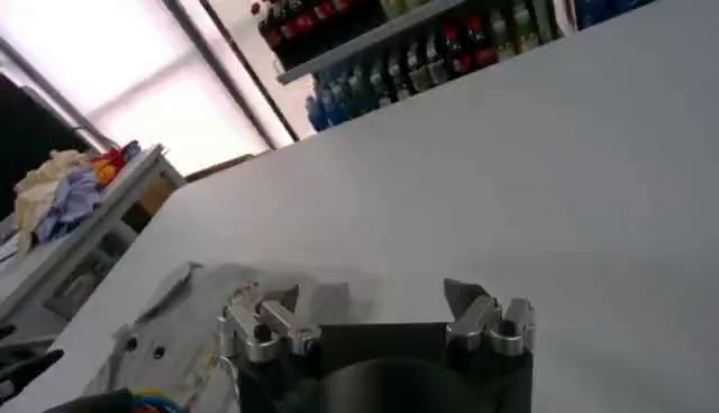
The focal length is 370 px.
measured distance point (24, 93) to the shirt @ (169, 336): 1385 mm.
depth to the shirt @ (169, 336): 372 mm.
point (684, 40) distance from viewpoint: 363 mm.
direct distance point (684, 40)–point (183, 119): 2588 mm.
